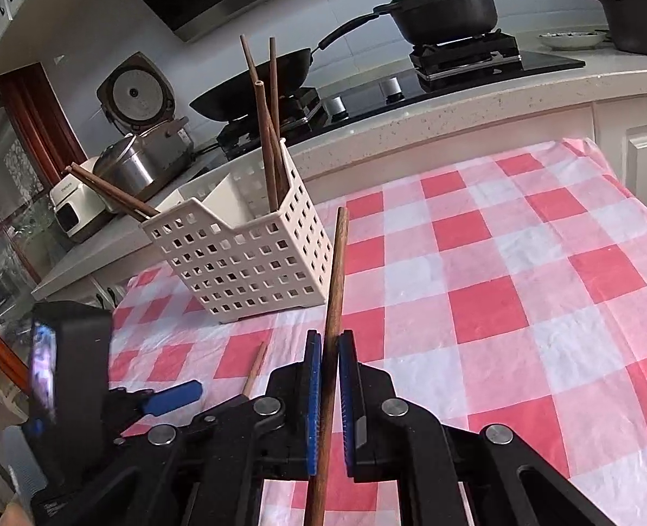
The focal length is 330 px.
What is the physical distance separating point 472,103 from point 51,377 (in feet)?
1.61

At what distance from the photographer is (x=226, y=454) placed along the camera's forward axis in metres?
0.06

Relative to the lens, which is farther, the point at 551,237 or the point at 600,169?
the point at 600,169

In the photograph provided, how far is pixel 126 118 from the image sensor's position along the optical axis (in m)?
0.95

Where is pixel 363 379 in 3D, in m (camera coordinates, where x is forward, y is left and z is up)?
(0.097, -0.012, -0.035)

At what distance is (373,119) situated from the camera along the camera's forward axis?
462 millimetres

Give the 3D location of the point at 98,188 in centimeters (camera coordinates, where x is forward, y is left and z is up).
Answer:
(24.7, 20.2, 6.7)

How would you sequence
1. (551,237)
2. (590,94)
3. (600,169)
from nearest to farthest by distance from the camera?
1. (551,237)
2. (600,169)
3. (590,94)

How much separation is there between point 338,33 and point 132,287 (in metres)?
0.74

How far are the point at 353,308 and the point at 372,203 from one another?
197 mm

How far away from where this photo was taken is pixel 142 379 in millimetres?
350

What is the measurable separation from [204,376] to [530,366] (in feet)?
0.95

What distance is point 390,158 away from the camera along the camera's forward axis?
45.6 centimetres

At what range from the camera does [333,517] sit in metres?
0.16

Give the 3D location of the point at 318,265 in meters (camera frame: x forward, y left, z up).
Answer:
(0.321, 0.005, -0.002)

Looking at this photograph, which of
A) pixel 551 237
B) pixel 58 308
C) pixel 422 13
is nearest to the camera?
pixel 58 308

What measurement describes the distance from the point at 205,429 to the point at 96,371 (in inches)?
3.82

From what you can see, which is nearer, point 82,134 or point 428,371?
point 428,371

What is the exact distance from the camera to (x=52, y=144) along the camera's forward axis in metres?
1.05

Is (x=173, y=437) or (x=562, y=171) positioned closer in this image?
(x=173, y=437)

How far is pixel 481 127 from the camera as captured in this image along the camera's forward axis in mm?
401

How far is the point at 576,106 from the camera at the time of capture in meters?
0.35

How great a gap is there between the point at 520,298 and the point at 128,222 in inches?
31.26
